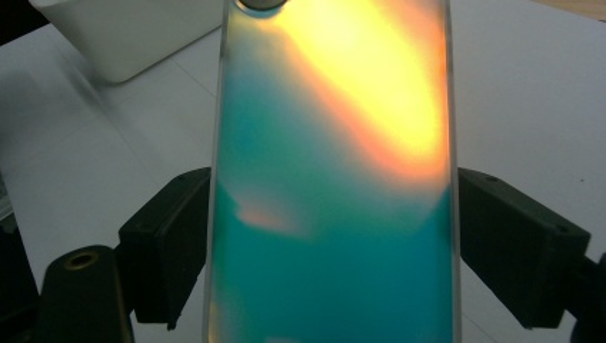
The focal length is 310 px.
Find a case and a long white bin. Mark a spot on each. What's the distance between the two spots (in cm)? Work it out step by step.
Case: pixel (336, 163), depth: about 8.3 cm
Long white bin: pixel (130, 35), depth: about 30.7 cm
Offset across the image: about 22.4 cm
Depth offset = 30.7 - 8.3 = 22.4 cm
Straight-line distance = sqrt(offset across the image^2 + depth offset^2) = sqrt(22.4^2 + 22.4^2) = 31.7 cm
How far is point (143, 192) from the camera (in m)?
0.26
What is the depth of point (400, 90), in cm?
8.7
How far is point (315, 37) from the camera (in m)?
0.09
